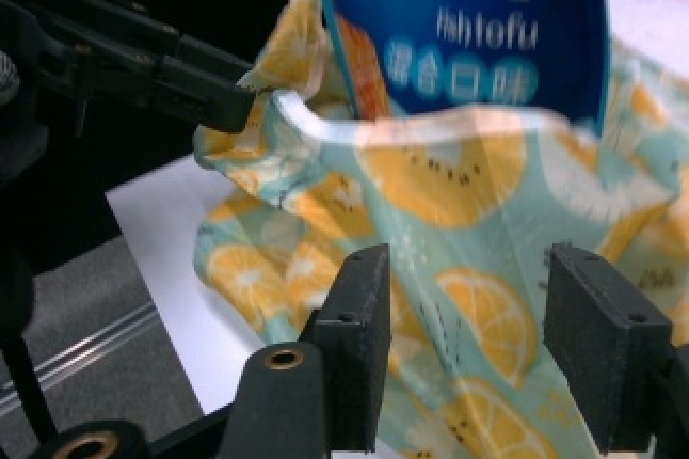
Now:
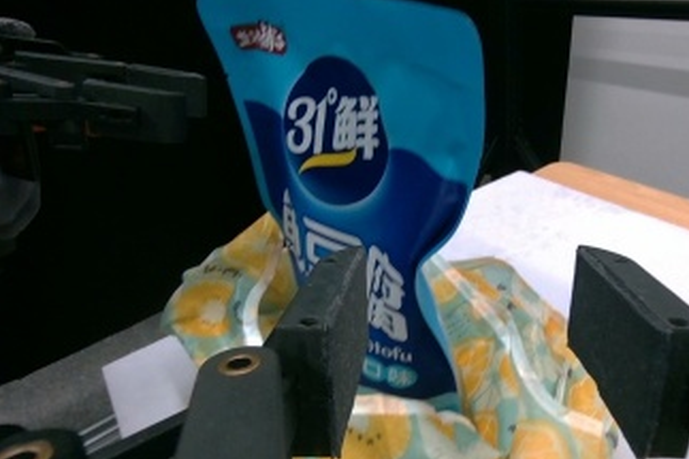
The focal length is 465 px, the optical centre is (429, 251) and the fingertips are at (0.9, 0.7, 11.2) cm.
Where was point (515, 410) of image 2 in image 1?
[670, 148]
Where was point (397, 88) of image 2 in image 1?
out of view
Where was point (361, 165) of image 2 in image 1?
out of view
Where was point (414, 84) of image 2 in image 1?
out of view
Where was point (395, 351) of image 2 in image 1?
[512, 29]
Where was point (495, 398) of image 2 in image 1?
[633, 138]
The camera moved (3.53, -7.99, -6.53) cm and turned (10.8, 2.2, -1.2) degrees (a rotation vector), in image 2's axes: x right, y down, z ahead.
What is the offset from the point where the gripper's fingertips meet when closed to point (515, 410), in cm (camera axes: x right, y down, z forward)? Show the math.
Same point in image 1: (670, 148)
Lens distortion: small
With the camera's turn undone = (670, 148) rotated by (-10.8, -2.2, 1.2) degrees = (644, 243)
Shift in y = 243 - 410 = -167 px
Pixels from centre = 243 - 251 = -8 px
Depth = (focal length · move down - pixels from centre · move ahead) / shift = (465 · (-7.99) - (-8) · (-6.53)) / (-167) = (-3715.35 - 52.24) / (-167) = -3767.59 / (-167) = 22.6 cm
Right of the camera = (x - centre x) · depth / focal length = (515 - 429) · 22.6 / 465 = 4.2 cm
Down from the camera = (y - centre y) · depth / focal length = (410 - 251) · 22.6 / 465 = 7.7 cm
From the fingertips = (right, down, depth) - fingertips = (4.2, 7.7, 22.6) - (0.9, 0.7, 11.2) = (3.3, 7.0, 11.4) cm
Between the fingers? no
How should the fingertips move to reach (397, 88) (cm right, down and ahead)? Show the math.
Same point in image 1: out of view, so can't triangulate
Estimated depth ≈ 17.4 cm
Right of the camera = (x - centre x) · depth / focal length = (397 - 429) · 17.4 / 465 = -1.2 cm
Down from the camera = (y - centre y) · depth / focal length = (88 - 251) · 17.4 / 465 = -6.1 cm
From the fingertips = (right, down, depth) - fingertips = (-1.2, -6.1, 17.4) - (0.9, 0.7, 11.2) = (-2.1, -6.8, 6.2) cm
Between the fingers? no
